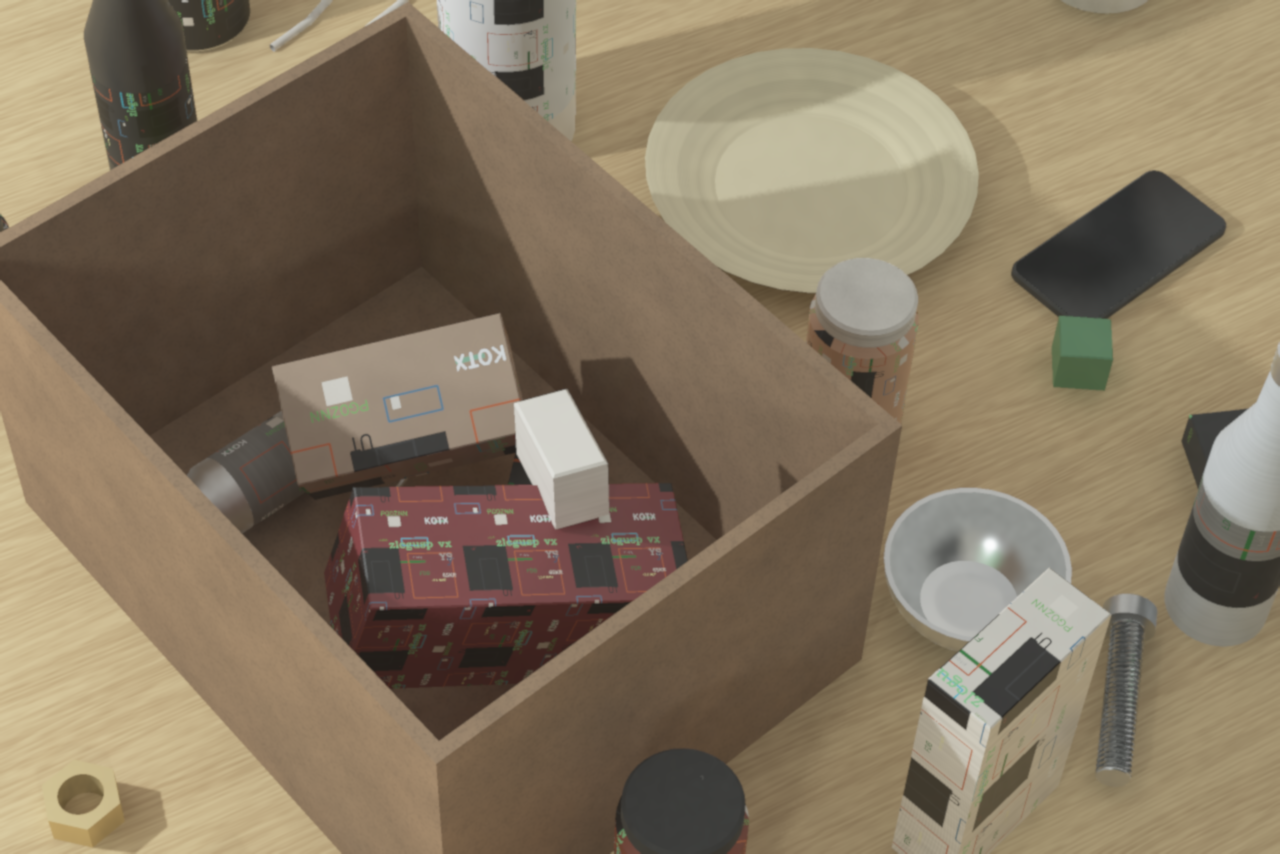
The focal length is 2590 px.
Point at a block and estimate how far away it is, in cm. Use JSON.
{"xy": [562, 458], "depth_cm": 131.4}
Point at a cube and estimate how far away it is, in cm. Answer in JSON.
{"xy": [1082, 353], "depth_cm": 157.8}
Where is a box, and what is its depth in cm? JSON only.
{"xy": [1000, 722], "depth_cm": 125.8}
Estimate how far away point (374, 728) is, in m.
1.224
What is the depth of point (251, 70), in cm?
175.2
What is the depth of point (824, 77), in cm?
174.1
